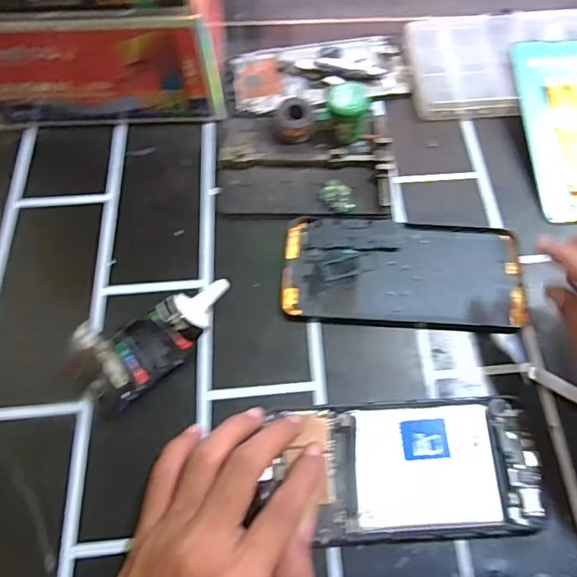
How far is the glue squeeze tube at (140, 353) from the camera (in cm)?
32.3
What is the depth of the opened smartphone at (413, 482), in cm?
29.7
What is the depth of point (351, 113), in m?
0.39
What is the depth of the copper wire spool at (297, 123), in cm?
41.1
